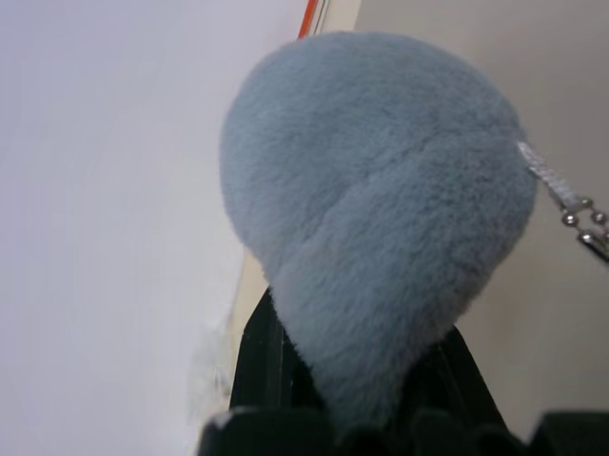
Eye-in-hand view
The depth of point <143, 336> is 52.9 centimetres.
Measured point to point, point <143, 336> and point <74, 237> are 17.2 centimetres apart.
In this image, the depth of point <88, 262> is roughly 46.4 centimetres.
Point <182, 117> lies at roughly 43.6 centimetres from the camera.
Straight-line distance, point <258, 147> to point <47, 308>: 52.3 centimetres.
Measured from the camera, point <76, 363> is 51.0 centimetres away.
